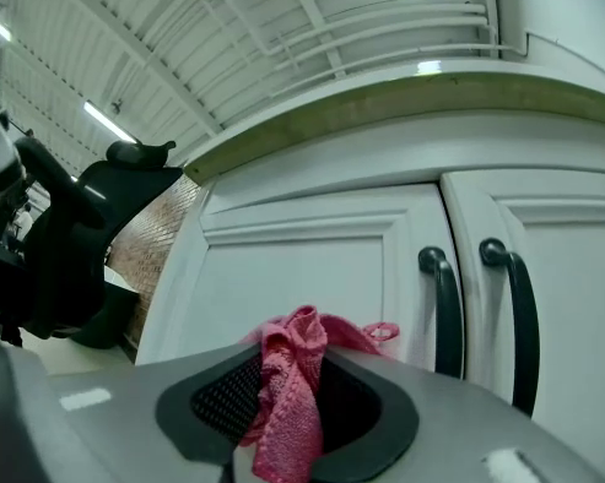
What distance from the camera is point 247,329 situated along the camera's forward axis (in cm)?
13.4

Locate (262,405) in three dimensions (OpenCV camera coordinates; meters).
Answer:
(-0.021, 0.089, 0.078)

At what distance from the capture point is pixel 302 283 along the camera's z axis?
134mm

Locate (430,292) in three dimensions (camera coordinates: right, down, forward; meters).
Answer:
(0.073, 0.028, 0.094)

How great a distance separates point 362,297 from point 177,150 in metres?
3.83

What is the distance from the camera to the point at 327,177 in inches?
6.83

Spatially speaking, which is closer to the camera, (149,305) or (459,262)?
(459,262)

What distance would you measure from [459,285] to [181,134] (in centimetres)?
355.6

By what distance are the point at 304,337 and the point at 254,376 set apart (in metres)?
0.03

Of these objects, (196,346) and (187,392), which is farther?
(196,346)

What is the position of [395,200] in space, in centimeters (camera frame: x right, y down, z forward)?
(7.0, -3.1, 13.2)

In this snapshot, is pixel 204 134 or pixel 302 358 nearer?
pixel 302 358

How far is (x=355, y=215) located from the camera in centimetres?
14.1

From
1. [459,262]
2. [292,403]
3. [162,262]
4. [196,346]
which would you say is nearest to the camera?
[292,403]

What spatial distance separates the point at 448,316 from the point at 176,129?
140.60 inches

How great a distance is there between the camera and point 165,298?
19.5 cm

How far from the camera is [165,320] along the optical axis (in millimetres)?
176

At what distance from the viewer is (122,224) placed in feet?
1.41

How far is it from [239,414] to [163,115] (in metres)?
3.55

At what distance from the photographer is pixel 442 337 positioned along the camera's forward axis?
0.07 metres

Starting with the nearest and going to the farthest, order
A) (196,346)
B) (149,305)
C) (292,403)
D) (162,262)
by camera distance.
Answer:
(292,403) → (196,346) → (149,305) → (162,262)

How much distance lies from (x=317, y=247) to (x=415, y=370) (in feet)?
0.34

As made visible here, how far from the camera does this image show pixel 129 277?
5.040 feet
